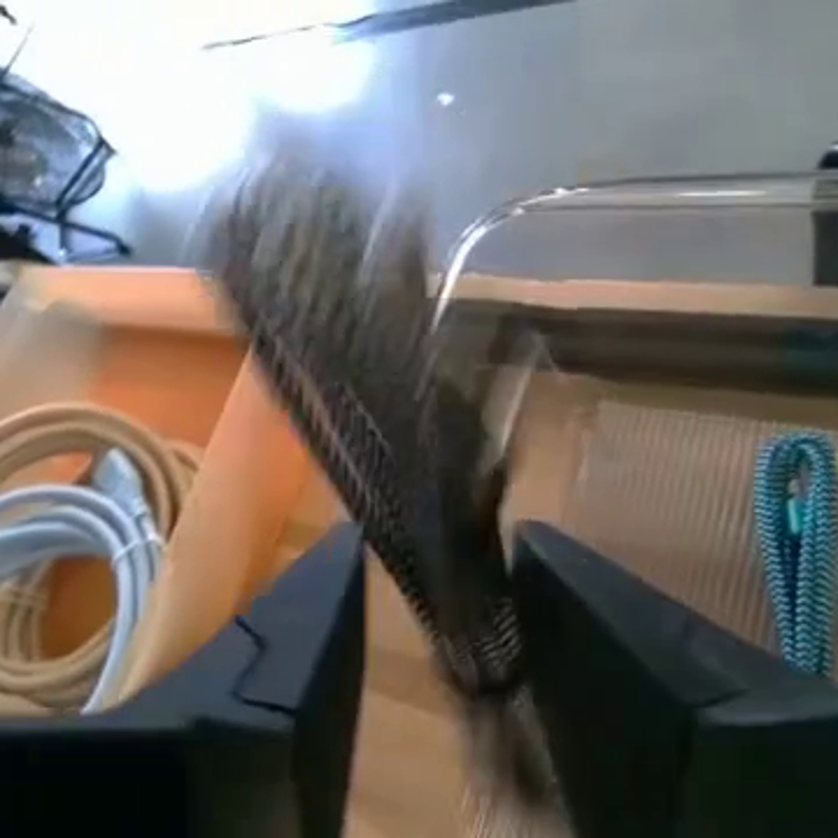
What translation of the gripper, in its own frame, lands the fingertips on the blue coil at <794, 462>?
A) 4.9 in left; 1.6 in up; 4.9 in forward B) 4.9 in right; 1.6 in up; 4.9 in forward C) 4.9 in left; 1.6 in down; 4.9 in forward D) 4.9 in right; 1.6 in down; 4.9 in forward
D) 4.9 in right; 1.6 in down; 4.9 in forward
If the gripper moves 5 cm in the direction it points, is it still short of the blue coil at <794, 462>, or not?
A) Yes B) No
A) Yes
